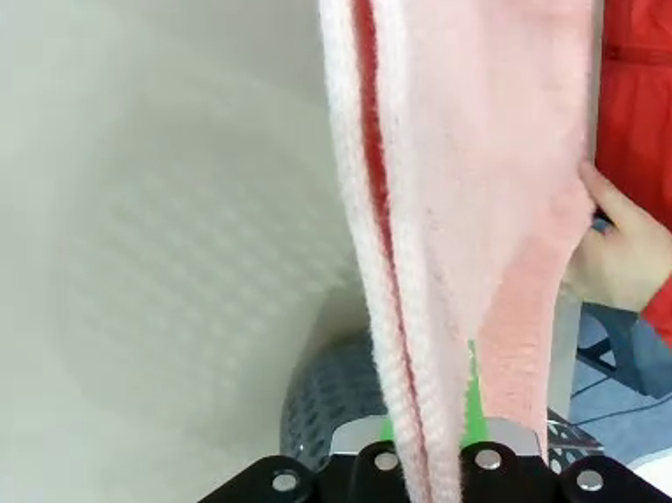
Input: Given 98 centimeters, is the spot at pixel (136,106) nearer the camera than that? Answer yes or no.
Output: Yes.
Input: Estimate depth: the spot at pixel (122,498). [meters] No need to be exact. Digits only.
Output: 0.56
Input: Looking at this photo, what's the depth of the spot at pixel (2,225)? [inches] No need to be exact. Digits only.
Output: 18
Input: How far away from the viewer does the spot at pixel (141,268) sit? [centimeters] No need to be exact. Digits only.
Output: 50
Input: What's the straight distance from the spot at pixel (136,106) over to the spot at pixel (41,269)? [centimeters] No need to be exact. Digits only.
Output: 15
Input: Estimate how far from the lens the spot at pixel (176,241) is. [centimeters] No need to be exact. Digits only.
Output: 50
